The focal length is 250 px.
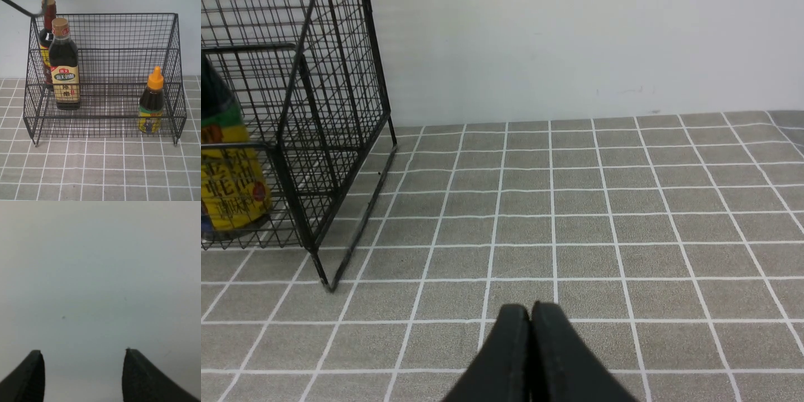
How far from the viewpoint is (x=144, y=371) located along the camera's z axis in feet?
0.30

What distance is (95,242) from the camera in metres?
0.18

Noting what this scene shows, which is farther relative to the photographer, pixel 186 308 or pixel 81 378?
pixel 81 378

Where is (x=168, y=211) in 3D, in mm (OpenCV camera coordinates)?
(43, -58, 168)

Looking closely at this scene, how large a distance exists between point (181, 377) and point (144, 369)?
205 millimetres

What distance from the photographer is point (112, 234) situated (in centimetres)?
17.5

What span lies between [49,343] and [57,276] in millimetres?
75

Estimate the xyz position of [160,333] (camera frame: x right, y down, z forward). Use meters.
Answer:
(0.054, 0.030, 0.236)

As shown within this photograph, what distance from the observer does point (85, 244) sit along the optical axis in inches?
7.03

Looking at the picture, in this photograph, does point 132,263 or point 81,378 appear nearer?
point 132,263

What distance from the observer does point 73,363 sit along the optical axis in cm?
25.7

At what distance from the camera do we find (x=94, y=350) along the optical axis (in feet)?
0.81

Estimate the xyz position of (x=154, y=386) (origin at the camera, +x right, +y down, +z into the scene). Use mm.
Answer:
(17, 28, 83)

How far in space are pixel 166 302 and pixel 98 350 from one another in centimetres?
8.1

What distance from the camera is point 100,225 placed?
0.560ft

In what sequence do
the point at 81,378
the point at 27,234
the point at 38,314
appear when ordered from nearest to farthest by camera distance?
the point at 27,234 < the point at 38,314 < the point at 81,378

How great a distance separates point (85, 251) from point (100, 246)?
0.038 ft

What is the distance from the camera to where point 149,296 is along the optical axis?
208 mm

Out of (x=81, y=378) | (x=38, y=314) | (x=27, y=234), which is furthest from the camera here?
(x=81, y=378)

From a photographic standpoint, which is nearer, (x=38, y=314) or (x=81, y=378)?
(x=38, y=314)

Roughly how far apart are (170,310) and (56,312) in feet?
0.32

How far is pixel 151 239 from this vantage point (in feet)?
0.59
